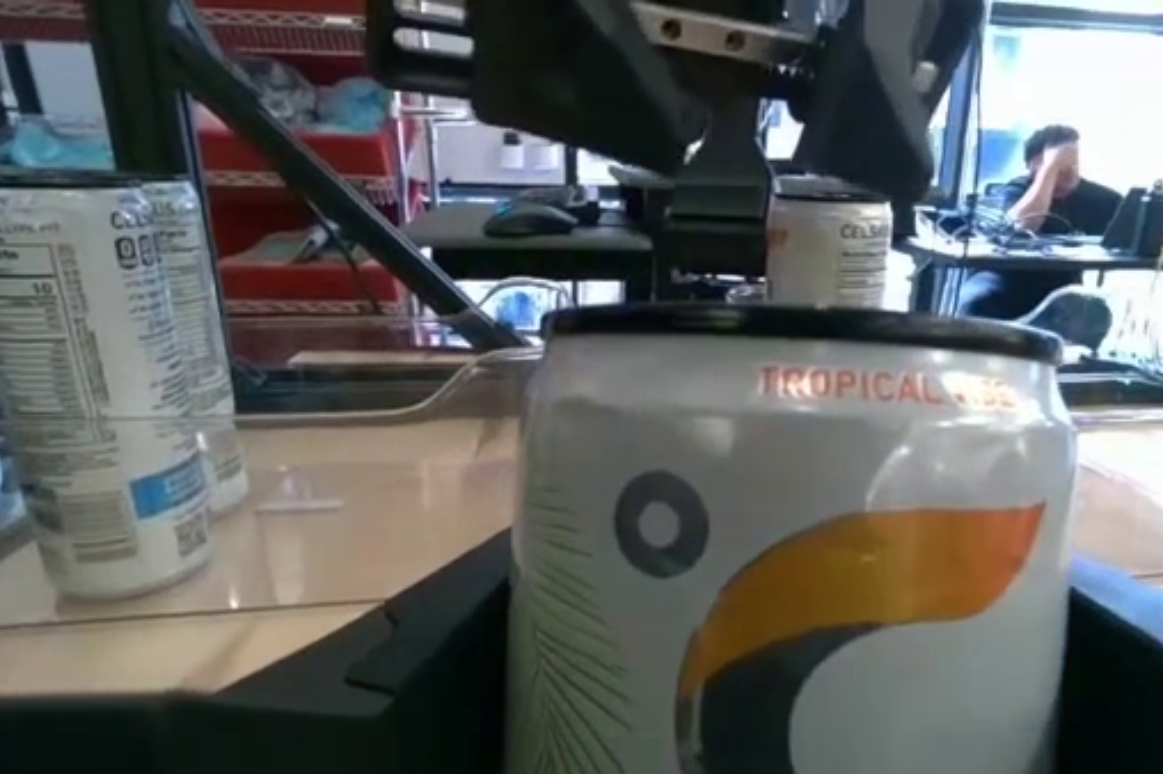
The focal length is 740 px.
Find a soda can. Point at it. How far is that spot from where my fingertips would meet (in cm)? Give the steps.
Where the fingertips would meet: pixel (762, 538), depth ~ 10.9 cm
Soda can: pixel (170, 193), depth ~ 29.9 cm
Forward = object depth - fingertip depth = 29.9 - 10.9 = 19.0 cm
Right of the fingertips ~ -22.2 cm
Down from the fingertips ~ -10.8 cm
Distance = sqrt(forward**2 + right**2 + down**2) = sqrt(19.0**2 + (-22.2)**2 + (-10.8)**2) = 31.2 cm
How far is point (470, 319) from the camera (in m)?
0.494
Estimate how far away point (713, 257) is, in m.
0.297
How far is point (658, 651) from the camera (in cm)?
6.5
